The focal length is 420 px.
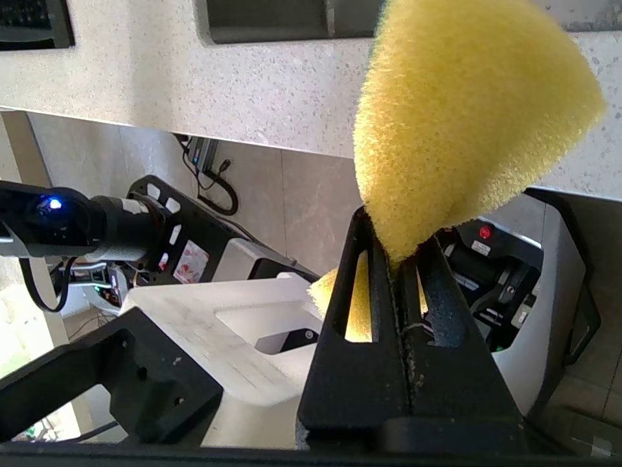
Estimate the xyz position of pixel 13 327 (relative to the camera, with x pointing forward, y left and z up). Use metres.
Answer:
(1.416, 0.945, -0.300)

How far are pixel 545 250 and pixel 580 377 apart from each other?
1.578ft

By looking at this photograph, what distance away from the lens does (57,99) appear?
711mm

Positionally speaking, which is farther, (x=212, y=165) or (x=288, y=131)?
(x=212, y=165)

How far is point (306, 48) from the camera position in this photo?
0.380 m

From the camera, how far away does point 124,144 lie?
2297mm

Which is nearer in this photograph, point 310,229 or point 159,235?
point 159,235

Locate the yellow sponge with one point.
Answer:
[470,130]

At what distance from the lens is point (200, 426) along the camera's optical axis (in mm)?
242

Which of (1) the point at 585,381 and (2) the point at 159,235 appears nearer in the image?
(2) the point at 159,235

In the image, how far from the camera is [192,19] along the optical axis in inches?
18.66

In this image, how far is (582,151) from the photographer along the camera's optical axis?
0.253 m

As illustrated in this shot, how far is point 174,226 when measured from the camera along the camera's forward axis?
0.613m

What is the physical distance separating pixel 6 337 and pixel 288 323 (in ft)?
4.630

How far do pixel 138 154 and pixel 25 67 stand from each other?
1.535 metres

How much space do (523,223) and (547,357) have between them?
0.326 m

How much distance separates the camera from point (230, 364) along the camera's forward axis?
0.269 m

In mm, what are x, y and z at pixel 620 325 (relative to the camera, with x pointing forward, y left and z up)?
(1002, -801, -238)
